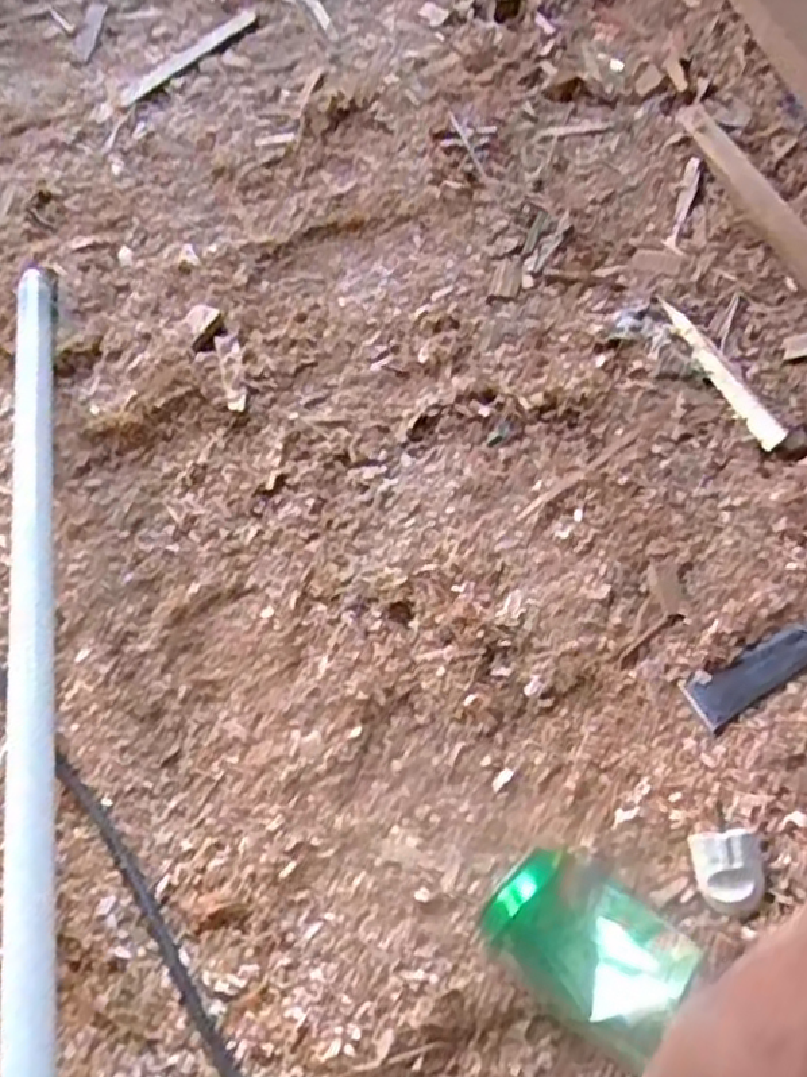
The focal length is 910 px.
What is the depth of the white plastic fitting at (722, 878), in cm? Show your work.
Edges: (735, 828), (735, 917)
Actual size ~ 4.7 cm
Apparent size = 917 - 828 = 89 px
Distance = focal length * actual size / apparent size = 910 * 4.7 / 89 = 48.1 cm
